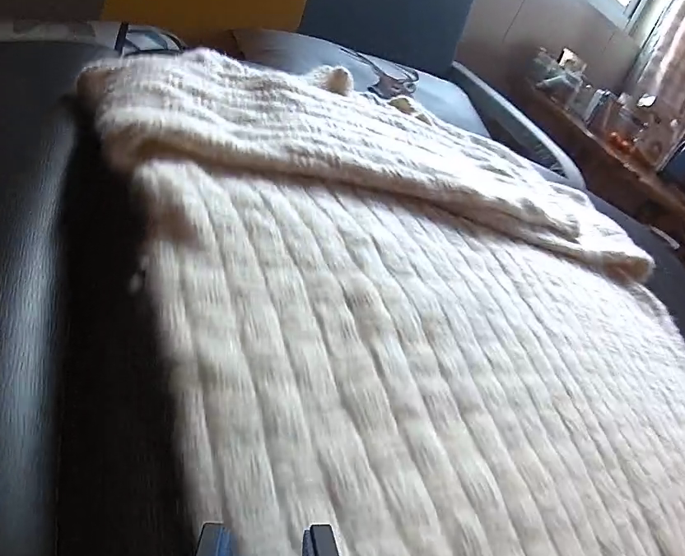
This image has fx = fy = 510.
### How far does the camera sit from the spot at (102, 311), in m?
It's roughly 0.174 m from the lens.

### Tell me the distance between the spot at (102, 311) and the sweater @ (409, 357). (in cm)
Best guess: 11.6 cm.

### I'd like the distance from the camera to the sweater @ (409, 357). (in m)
Around 0.192 m.

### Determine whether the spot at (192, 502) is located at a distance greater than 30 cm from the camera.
No

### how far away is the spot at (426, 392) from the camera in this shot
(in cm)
I'd estimate 18.2 cm.

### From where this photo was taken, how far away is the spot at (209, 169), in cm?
Estimated at 23.9 cm.

